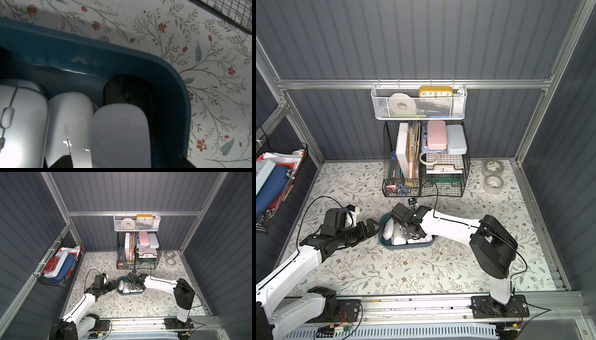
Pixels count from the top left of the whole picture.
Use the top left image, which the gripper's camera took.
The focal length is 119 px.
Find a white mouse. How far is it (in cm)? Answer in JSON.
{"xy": [121, 137], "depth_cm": 11.2}
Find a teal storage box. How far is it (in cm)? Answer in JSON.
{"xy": [73, 51], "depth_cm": 11.4}
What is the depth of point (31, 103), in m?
0.105
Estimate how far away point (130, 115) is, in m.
0.116
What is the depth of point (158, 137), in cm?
15.4
